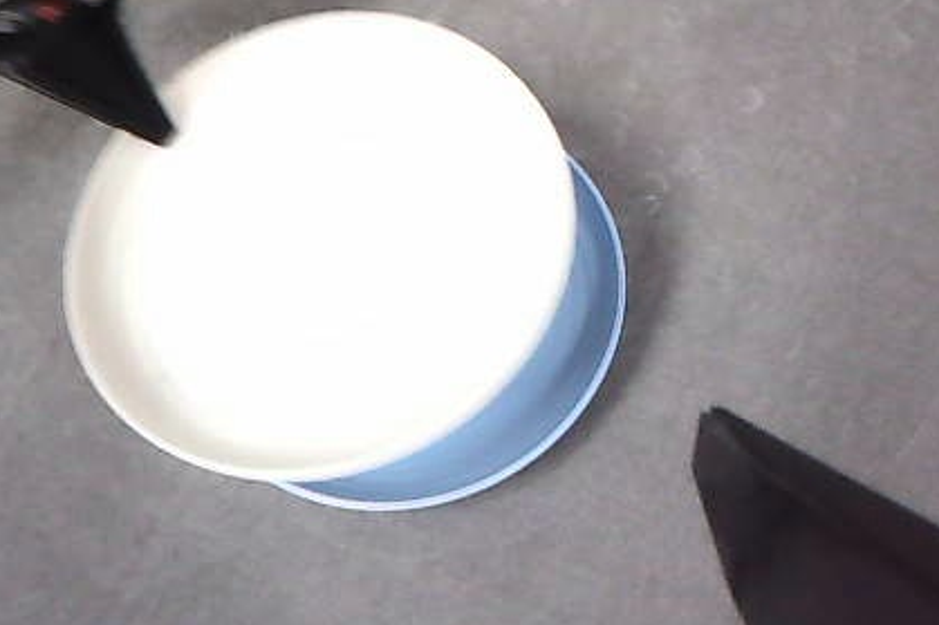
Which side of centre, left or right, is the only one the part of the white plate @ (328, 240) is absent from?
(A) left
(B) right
(B)

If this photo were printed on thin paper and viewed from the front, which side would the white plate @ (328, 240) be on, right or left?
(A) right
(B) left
(B)

